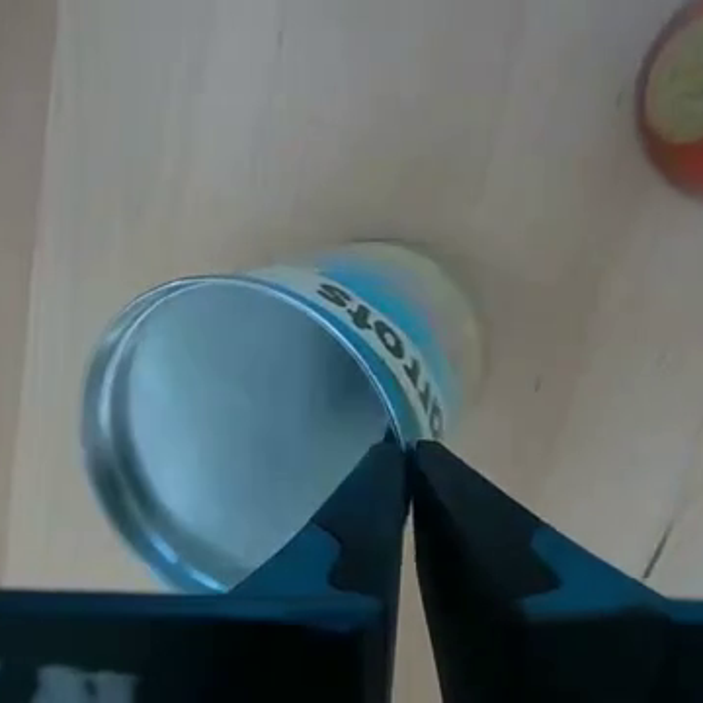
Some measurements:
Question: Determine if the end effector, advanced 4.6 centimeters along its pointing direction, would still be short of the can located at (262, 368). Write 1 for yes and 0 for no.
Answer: 0

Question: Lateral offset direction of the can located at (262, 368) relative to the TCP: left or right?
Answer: left

